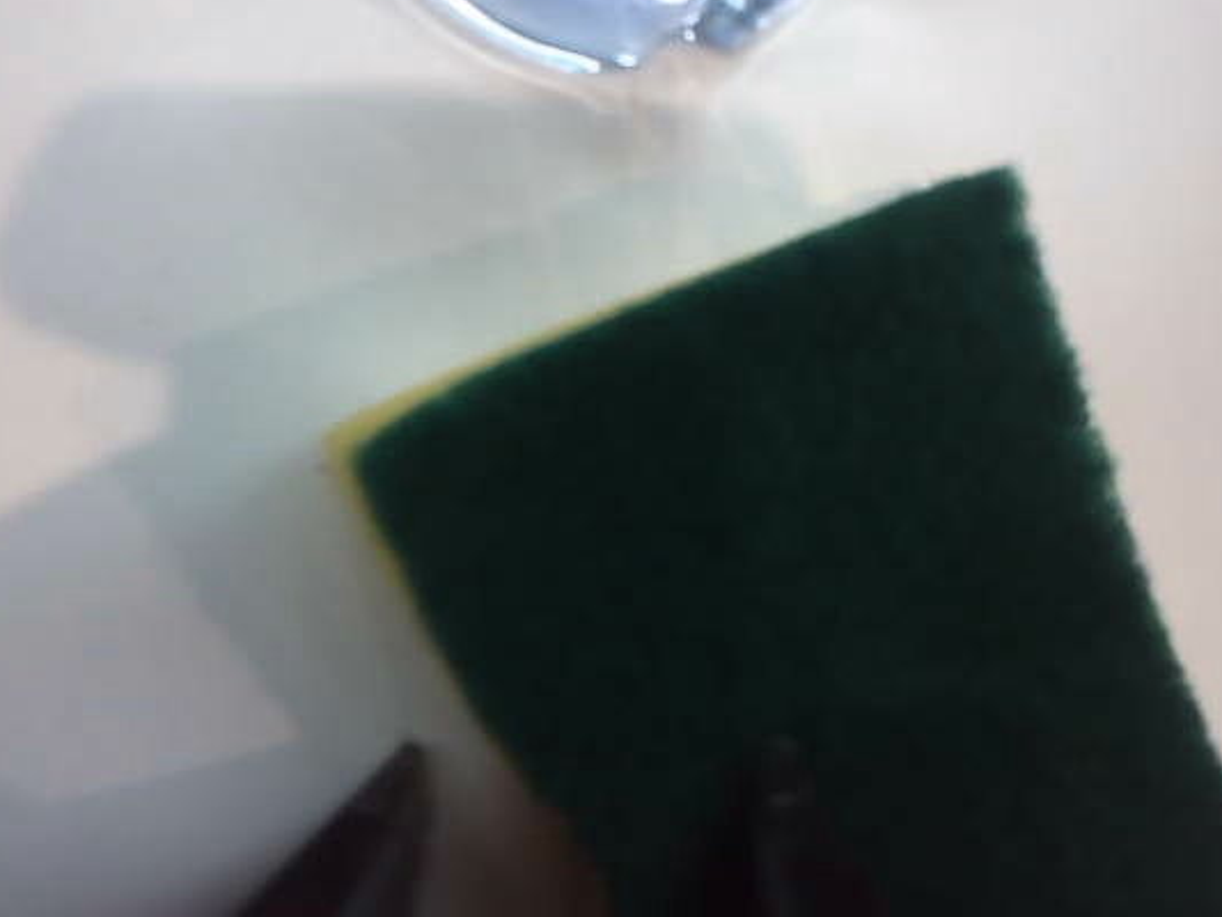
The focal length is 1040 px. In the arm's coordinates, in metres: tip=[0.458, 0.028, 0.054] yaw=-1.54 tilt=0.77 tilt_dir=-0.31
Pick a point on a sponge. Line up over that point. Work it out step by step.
Sponge: pixel (831, 574)
Going straight down, the gripper lands at: (566, 769)
Offset right in the image ≈ 0.027 m
Offset up in the image ≈ 0.019 m
Image right, in the arm's axes = (cos(yaw), sin(yaw)) = (cos(-1.54), sin(-1.54)) = (0.031, -1.000)
Image up, in the arm's axes = (-sin(yaw), cos(yaw)) = (1.000, 0.031)
Move = offset right * image right + offset up * image up = 0.027 * (0.031, -1.000) + 0.019 * (1.000, 0.031) = (0.020, -0.026) m
New position = tip + move = (0.458, 0.028) + (0.020, -0.026) = (0.478, 0.002) m
Distance to move = sqrt(0.020^2 + (-0.026)^2) = 0.033 m
Lined up before moving (within 0.02 m)? 0.033 >= 0.02, so no
